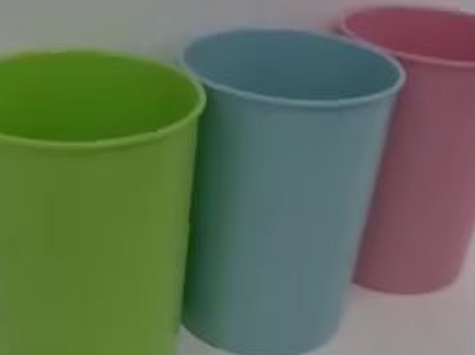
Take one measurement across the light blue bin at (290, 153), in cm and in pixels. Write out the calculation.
True size ≈ 26.5 cm
Edge pixels: (293, 31), (293, 354)
Size in pixels = 354 - 31 = 323 px
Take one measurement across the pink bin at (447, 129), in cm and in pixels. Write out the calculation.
True size ≈ 25.5 cm
Edge pixels: (432, 9), (455, 280)
Size in pixels = sqrt((455 - 432)^2 + (280 - 9)^2) = 272 px
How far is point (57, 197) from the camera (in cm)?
42.8
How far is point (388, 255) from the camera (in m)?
0.663
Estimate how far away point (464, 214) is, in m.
0.651
